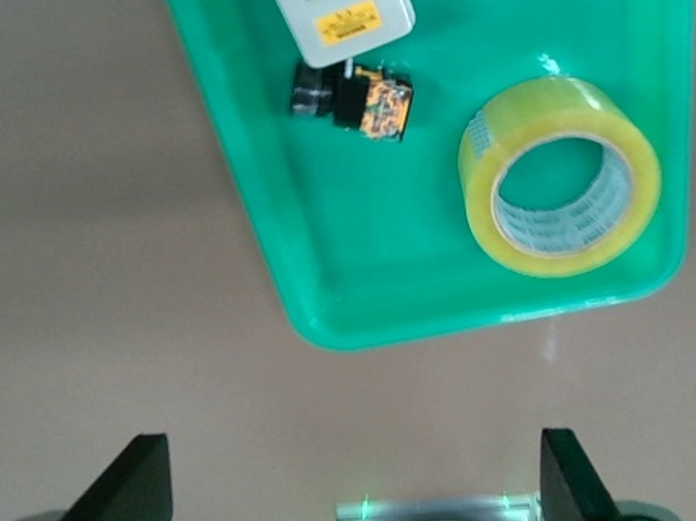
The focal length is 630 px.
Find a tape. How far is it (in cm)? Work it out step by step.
Position in the image: (575, 238)
Opposite edges: (484, 108), (621, 253)
Span in pixels = √((621 − 484)² + (253 − 108)²) = 199 px
Real span ≈ 12.0 cm
Distance = focal length × real span ÷ span in pixels = 630 × 12.0 ÷ 199 = 38.0 cm
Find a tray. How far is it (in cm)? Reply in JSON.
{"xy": [377, 262], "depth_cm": 43.3}
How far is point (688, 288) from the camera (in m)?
0.46
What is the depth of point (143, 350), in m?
0.47
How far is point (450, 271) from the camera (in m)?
0.44
